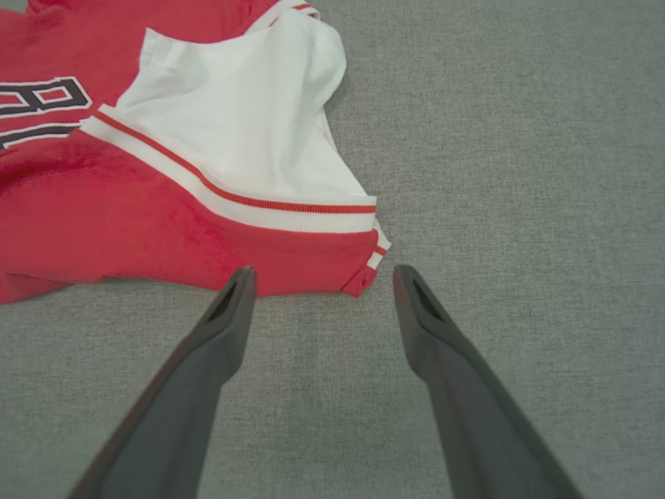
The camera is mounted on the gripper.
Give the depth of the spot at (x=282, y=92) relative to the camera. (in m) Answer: The spot at (x=282, y=92) appears at a camera distance of 0.160 m.
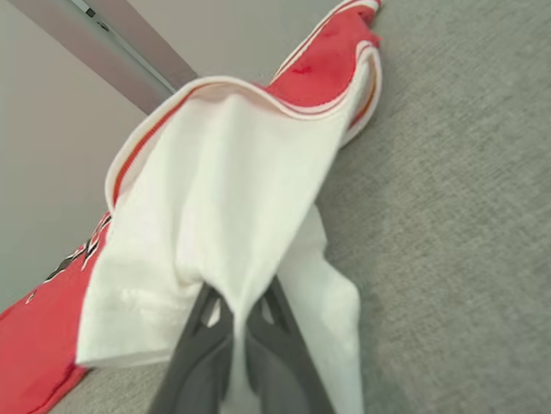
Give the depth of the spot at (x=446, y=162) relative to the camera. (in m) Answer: The spot at (x=446, y=162) appears at a camera distance of 0.134 m.
